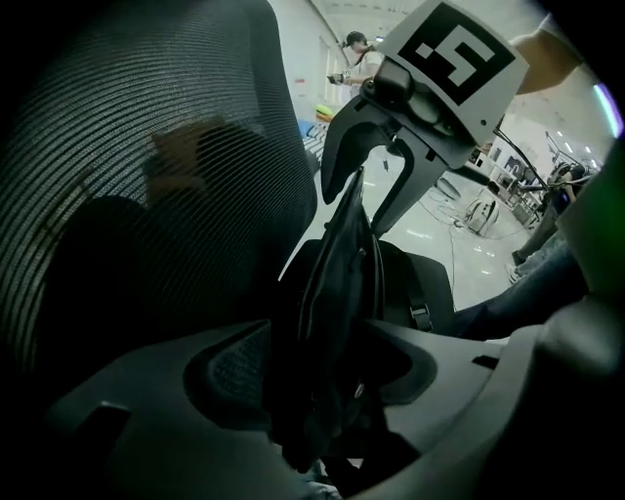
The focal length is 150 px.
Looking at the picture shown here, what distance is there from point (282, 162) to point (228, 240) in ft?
0.433

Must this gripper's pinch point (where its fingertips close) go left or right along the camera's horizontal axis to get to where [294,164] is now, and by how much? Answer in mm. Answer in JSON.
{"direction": "left", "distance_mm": 32}

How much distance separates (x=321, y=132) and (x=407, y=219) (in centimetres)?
138.7

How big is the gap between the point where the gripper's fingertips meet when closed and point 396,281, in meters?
0.322

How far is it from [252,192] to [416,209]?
1.806 m

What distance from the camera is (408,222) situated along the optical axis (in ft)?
4.175

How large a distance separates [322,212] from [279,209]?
3.799 feet

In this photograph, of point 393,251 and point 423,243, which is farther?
point 423,243

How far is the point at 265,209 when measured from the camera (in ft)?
0.579

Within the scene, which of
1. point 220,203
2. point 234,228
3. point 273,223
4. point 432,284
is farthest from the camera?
point 432,284

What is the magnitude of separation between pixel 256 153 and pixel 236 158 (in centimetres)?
3.0

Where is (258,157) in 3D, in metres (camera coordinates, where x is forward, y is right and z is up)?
(0.147, -0.058, 0.104)

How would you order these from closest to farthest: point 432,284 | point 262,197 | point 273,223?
point 262,197, point 273,223, point 432,284

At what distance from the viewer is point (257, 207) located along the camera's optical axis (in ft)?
0.536

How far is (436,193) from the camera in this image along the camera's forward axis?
1679 mm

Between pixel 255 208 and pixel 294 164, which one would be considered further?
pixel 294 164

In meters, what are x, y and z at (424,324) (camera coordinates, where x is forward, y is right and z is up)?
(0.280, 0.275, -0.181)

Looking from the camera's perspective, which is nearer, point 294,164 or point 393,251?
point 294,164

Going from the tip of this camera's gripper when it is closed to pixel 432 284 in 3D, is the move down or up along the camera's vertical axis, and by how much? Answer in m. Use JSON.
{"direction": "down", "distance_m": 0.046}

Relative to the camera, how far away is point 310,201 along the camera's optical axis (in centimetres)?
28.4

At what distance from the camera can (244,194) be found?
14.2 cm

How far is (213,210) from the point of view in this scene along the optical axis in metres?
0.113

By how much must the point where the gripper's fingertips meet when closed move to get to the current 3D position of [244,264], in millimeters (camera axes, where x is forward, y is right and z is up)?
(50, -82, 37)

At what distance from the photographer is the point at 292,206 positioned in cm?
23.0

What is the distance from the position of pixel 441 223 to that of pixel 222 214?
1.935 metres

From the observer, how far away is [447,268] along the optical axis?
96.4 cm

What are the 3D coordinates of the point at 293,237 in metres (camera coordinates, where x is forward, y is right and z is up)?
(0.257, -0.029, 0.020)
